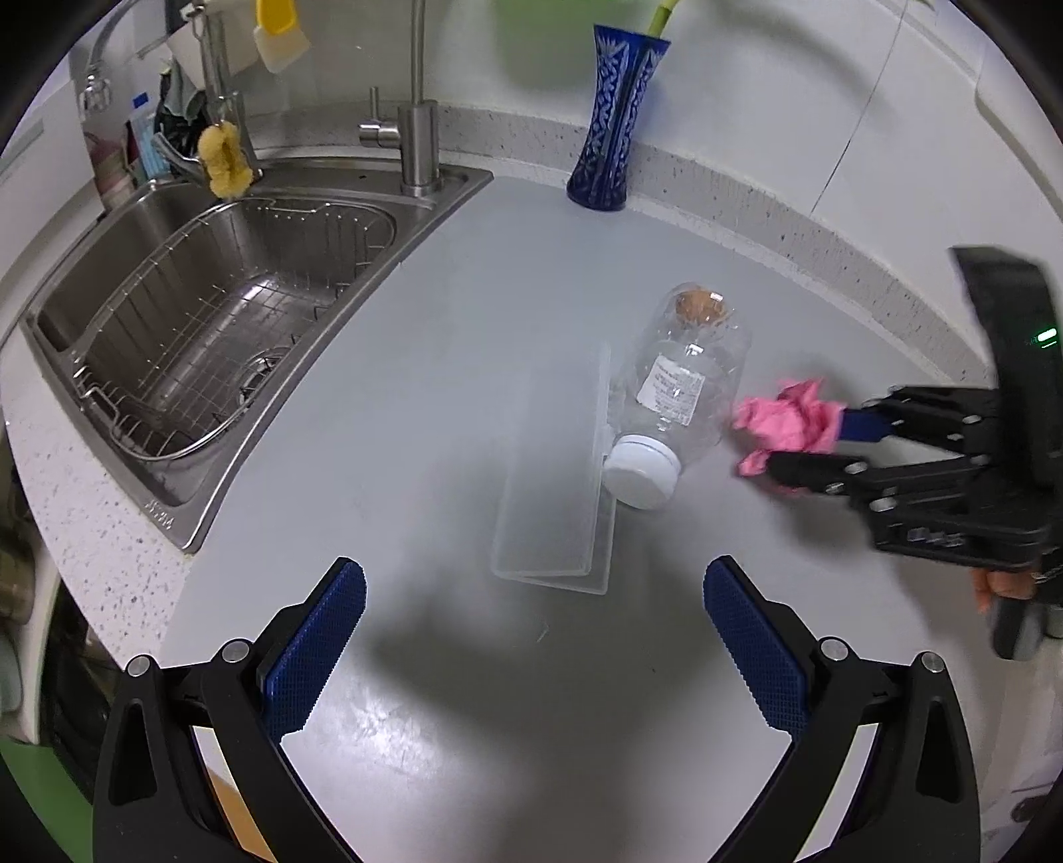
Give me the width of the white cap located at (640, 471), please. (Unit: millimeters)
roughly 31 millimeters
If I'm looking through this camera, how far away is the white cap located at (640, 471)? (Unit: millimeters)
roughly 156 millimeters
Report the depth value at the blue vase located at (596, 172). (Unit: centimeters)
roughly 28.9 centimeters
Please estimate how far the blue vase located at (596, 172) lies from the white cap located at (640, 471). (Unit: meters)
roughly 0.279 meters
